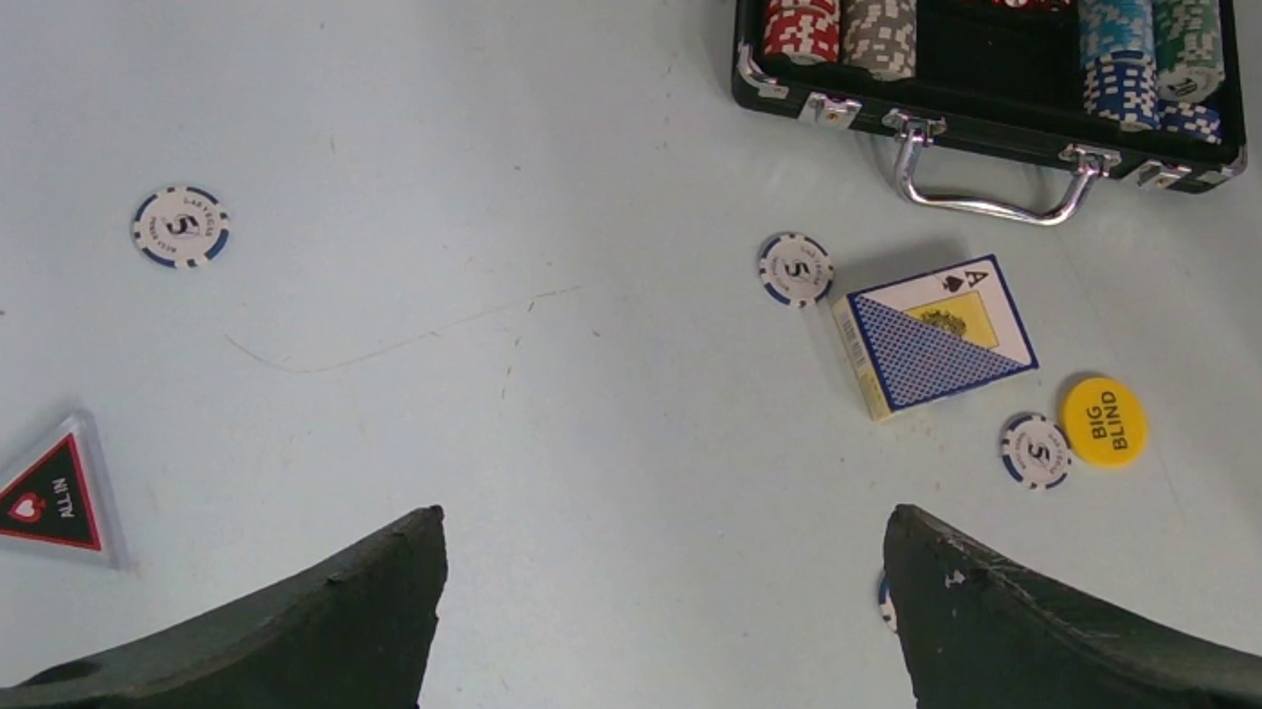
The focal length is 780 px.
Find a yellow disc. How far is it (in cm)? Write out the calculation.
Location: (1106, 427)
Opposite edges: (1083, 380), (1125, 464)
Size in the image = sqrt((1125 - 1083)^2 + (464 - 380)^2) = 94 px
True size: about 5.0 cm
Distance = focal length * true size / size in the image = 780 * 5.0 / 94 = 41.5 cm
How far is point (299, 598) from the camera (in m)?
0.097
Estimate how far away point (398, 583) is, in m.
0.123
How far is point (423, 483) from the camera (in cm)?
35.5
